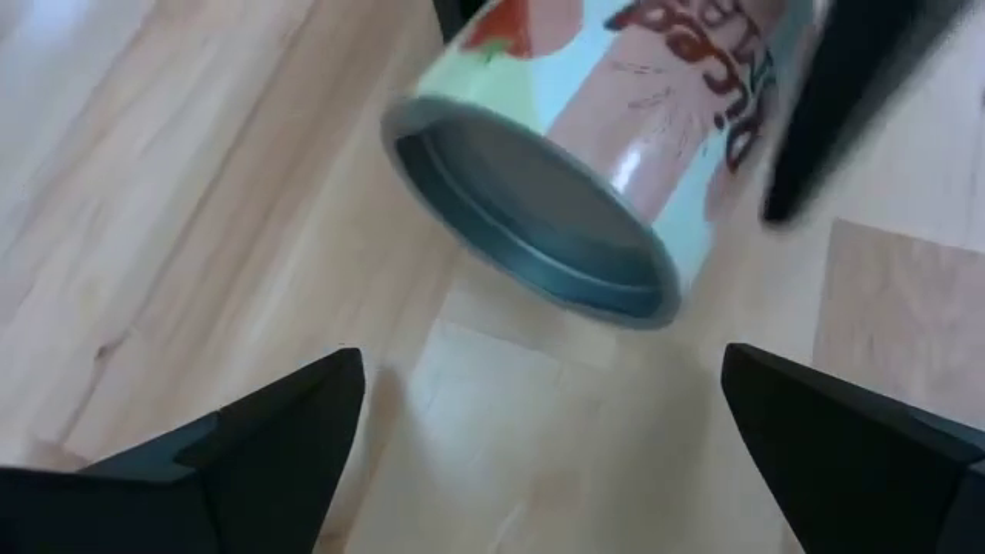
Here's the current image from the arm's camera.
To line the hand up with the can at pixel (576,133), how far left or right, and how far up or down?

0.1cm to the right, 5.1cm up

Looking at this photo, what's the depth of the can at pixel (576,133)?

7.2cm

